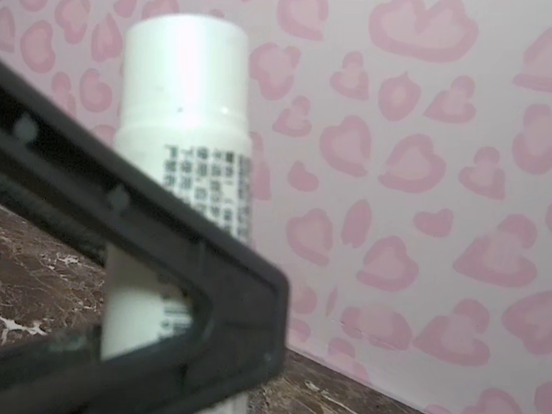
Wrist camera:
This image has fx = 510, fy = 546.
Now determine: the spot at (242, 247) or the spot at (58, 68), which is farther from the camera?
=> The spot at (58, 68).
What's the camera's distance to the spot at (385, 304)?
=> 25.6 inches.
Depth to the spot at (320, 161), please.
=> 25.0 inches.
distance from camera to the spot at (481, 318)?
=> 24.8 inches.
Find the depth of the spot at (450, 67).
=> 23.2 inches.
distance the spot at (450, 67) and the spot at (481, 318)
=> 9.9 inches.
